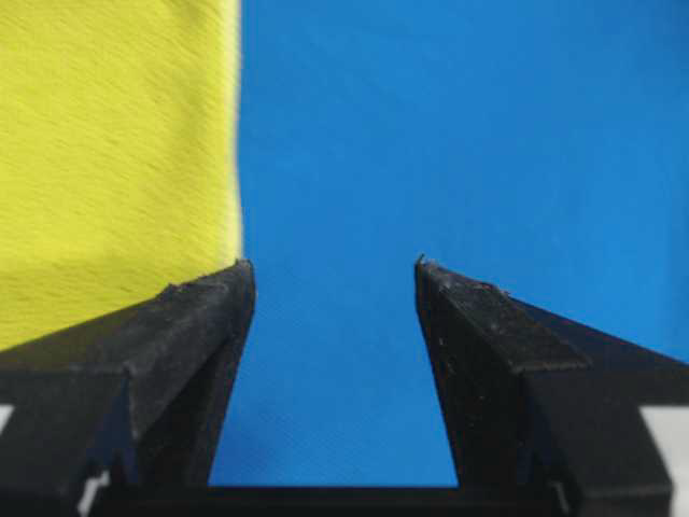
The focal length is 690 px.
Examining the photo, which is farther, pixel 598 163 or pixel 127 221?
pixel 598 163

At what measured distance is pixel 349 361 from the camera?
218mm

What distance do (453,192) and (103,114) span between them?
11.6 cm

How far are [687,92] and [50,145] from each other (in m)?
0.237

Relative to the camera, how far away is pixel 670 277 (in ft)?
0.859

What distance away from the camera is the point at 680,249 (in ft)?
0.867

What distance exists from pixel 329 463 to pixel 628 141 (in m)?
0.165

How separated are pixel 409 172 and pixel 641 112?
0.338ft

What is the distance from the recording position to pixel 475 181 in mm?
238

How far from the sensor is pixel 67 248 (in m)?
0.189

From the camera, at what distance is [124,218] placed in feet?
0.637

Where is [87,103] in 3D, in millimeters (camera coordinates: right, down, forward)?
(-70, -43, 194)

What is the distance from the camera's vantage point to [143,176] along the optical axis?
19.7 centimetres

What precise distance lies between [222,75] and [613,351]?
15.2 centimetres

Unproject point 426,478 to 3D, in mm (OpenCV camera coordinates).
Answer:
(31, 72, 221)

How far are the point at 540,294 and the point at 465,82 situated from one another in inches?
3.17

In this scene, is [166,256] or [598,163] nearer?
[166,256]

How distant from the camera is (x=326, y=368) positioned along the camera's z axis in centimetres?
21.5

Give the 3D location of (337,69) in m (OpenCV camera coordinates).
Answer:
(0.002, -0.062, 0.228)

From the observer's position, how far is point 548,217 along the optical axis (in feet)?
0.813
